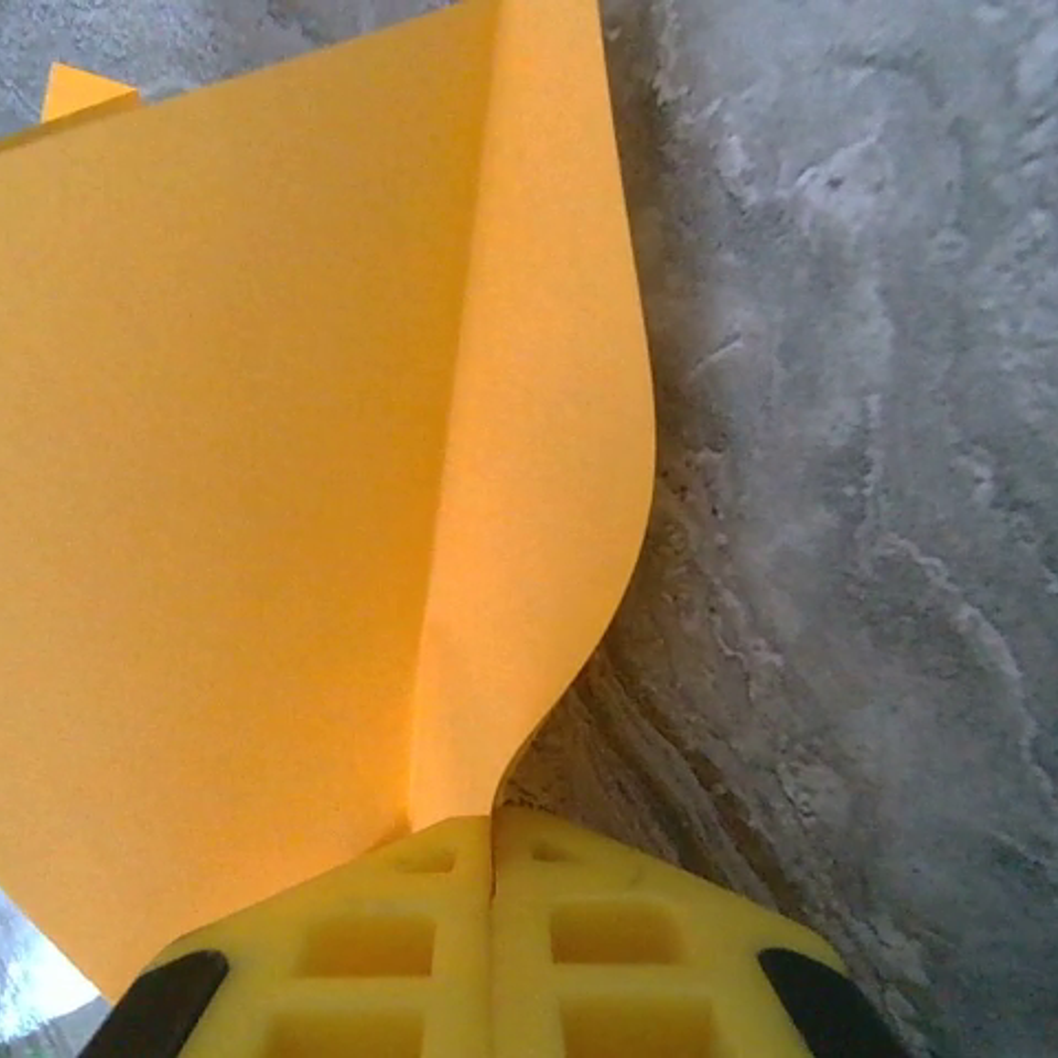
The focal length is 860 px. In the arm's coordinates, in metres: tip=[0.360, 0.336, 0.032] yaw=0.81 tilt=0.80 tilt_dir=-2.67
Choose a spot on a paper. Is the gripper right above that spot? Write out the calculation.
Paper: pixel (212, 428)
Spot straight below the gripper: (568, 810)
Offset right in the picture ≈ -0.031 m
Offset up in the picture ≈ 0.046 m
Picture right, in the arm's axes = (cos(yaw), sin(yaw)) = (cos(0.81), sin(0.81)) = (0.689, 0.724)
Picture up, in the arm's axes = (-sin(yaw), cos(yaw)) = (-0.724, 0.689)
Move = offset right * picture right + offset up * picture up = -0.031 * (0.689, 0.724) + 0.046 * (-0.724, 0.689) = (-0.055, 0.009) m
New position = tip + move = (0.360, 0.336) + (-0.055, 0.009) = (0.305, 0.345) m
Length of the move = sqrt((-0.055)^2 + 0.009^2) = 0.056 m
Lined up (within 0.02 m)? 0.056 >= 0.02, so no
